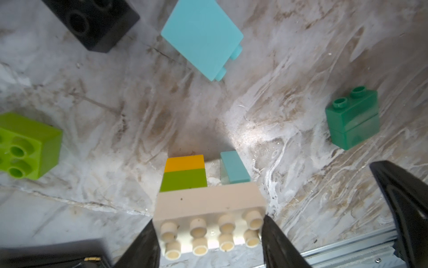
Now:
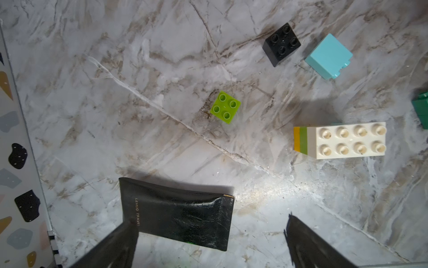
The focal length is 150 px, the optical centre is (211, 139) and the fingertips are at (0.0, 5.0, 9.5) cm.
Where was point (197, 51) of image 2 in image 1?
out of view
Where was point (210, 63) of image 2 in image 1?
out of view
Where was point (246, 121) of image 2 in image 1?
[89, 156]
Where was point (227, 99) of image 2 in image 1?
[2, 143]
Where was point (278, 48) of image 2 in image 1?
[69, 18]
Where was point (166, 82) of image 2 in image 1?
out of view
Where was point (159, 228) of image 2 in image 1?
out of view
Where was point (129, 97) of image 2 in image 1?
out of view
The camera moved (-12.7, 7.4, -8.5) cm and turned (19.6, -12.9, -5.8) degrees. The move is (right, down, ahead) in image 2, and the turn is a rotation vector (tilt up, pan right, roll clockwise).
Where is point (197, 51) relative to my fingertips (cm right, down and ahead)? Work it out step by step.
Match in image 1: out of view, so can't triangulate
Depth by eye ≈ 21.8 cm
Right of the camera ≈ -2.1 cm
Down from the camera ≈ -11.9 cm
Offset = (right, down, depth) - fingertips = (-2.1, -11.9, 21.8) - (0.0, 5.0, 9.5) = (-2.1, -16.9, 12.3) cm
Between the fingers? no
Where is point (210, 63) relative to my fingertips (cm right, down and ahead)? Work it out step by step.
Match in image 1: out of view, so can't triangulate
Depth by eye ≈ 21.7 cm
Right of the camera ≈ -0.1 cm
Down from the camera ≈ -10.3 cm
Offset = (right, down, depth) - fingertips = (-0.1, -10.3, 21.7) - (0.0, 5.0, 9.5) = (-0.1, -15.3, 12.2) cm
Between the fingers? no
